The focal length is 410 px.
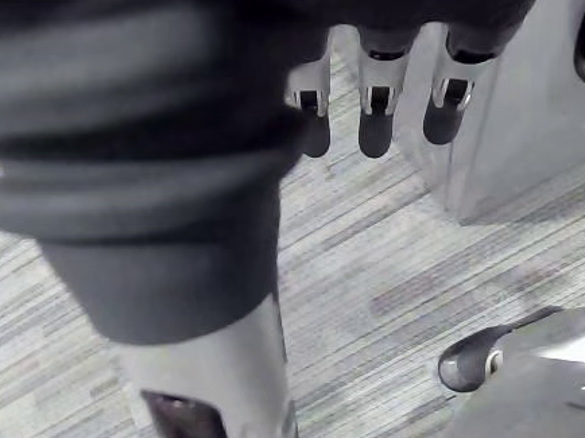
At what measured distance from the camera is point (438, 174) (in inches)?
21.42

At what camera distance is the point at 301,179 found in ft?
2.30

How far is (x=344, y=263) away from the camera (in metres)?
0.64

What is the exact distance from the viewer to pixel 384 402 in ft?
1.85

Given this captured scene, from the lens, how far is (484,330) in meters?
0.53

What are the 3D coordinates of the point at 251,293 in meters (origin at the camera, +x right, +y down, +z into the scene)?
(-0.006, 0.011, 0.063)

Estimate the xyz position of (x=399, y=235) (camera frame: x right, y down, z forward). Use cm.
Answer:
(16.6, 2.4, 61.5)

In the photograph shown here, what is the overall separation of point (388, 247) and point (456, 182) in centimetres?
15.8

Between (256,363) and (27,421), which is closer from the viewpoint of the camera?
(256,363)

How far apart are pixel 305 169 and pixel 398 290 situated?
26.0cm

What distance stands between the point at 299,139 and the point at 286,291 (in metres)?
0.61

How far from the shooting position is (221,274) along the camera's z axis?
0.193 feet

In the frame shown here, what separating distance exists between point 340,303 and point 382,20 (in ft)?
1.89

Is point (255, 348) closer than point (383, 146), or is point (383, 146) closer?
point (255, 348)

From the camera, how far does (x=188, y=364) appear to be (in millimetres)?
63

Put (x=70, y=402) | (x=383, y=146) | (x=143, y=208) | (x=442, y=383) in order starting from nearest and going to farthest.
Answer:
1. (x=143, y=208)
2. (x=383, y=146)
3. (x=442, y=383)
4. (x=70, y=402)

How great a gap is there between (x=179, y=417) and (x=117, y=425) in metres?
0.76

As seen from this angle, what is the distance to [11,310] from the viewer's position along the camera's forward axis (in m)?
0.84

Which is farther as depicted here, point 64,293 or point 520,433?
point 64,293

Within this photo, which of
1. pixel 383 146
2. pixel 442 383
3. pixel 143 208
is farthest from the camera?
pixel 442 383

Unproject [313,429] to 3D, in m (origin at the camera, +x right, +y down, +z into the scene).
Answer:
(0.031, 0.314, 0.590)

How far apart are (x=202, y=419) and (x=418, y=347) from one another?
1.820 feet

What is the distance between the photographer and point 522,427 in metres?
0.19
